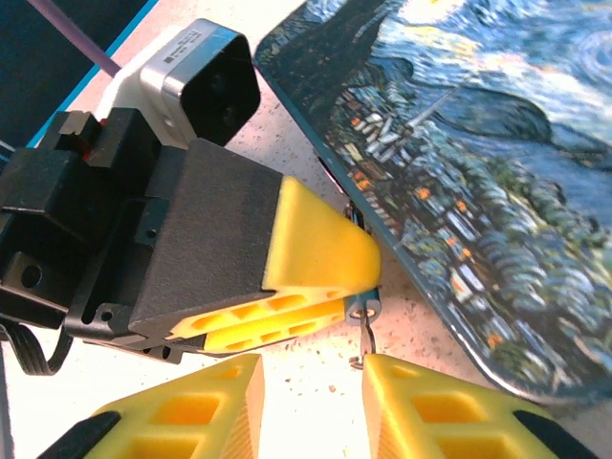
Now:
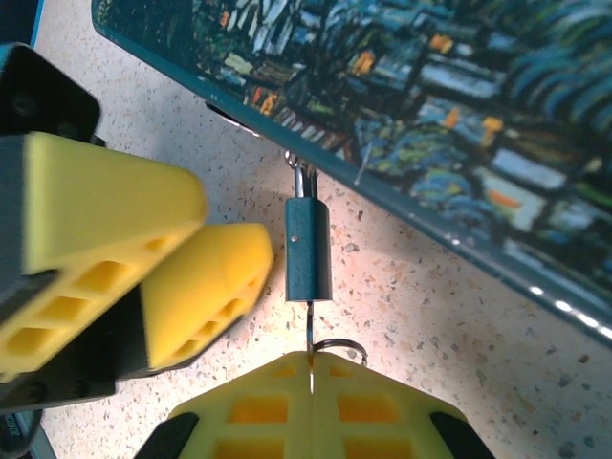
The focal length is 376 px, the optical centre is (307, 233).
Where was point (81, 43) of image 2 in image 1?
hidden
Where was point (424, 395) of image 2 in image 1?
on the gripper
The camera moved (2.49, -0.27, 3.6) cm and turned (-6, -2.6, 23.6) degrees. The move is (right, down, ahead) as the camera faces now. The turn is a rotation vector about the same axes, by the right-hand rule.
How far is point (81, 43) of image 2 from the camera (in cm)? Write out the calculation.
Match in image 1: hidden, so can't triangulate
Estimated depth ≈ 35.8 cm
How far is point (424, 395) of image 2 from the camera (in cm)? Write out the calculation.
Match in image 1: it moves with the camera, so can't triangulate
Estimated depth ≈ 6.9 cm
